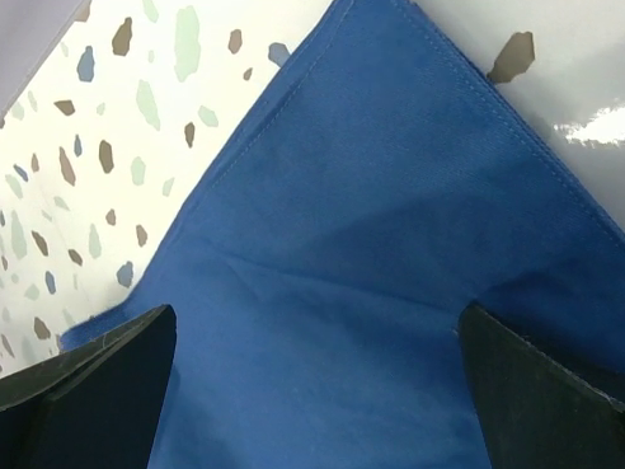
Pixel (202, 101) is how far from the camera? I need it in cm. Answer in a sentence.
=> Pixel (202, 101) sits 19.5 cm from the camera.
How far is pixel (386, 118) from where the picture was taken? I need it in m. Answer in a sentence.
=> The depth of pixel (386, 118) is 0.144 m.
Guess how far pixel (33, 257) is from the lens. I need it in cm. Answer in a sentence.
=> Looking through the camera, pixel (33, 257) is about 31.6 cm away.
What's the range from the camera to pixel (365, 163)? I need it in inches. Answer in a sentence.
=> The range from the camera to pixel (365, 163) is 5.9 in.
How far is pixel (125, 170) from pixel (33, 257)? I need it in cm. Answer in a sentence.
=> The direct distance between pixel (125, 170) and pixel (33, 257) works out to 12.7 cm.
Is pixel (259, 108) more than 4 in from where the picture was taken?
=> Yep
